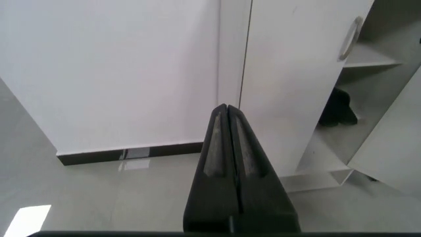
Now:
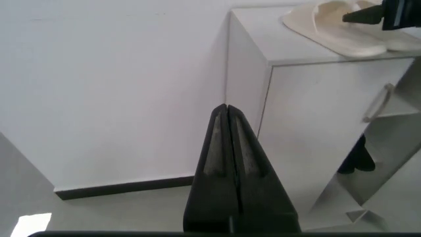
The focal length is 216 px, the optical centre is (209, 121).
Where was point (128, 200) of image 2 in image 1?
[128, 166]
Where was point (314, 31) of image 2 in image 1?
out of view
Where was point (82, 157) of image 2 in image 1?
[86, 117]
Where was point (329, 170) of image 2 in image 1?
[314, 115]
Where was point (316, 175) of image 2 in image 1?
[301, 120]
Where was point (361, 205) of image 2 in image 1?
[346, 163]
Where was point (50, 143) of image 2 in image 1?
[56, 101]
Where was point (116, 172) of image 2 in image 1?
[117, 136]
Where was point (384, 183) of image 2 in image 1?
[366, 137]
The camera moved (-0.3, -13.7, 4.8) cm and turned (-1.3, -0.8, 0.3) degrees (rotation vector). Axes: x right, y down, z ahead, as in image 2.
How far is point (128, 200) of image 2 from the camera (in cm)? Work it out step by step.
Same point in image 1: (128, 166)
Lens distortion: small
Corrected for the turn = (128, 166) rotated by (1.3, 0.8, -0.3) degrees = (132, 161)
Disparity in y = 161 - 200 = -39 px
Pixels from centre = 161 - 121 = 40 px
Depth = (focal length * move down - pixels from centre * move ahead) / disparity = (216 * (-13.7) - 40 * 4.8) / (-39) = (-2959.2 - 192) / (-39) = -3151.2 / (-39) = 80.8 cm
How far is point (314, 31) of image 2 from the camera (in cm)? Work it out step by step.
Same point in image 1: out of view, so can't triangulate
Estimated depth: about 30.9 cm
